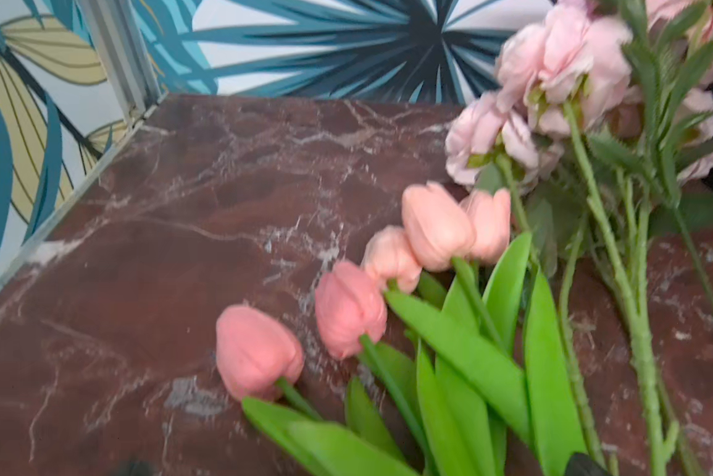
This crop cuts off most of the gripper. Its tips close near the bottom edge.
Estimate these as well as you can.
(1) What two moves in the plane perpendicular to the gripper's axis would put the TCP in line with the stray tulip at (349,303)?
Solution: left 0.002 metres / down 0.027 metres
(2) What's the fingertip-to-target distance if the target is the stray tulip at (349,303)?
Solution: approx 0.103 metres
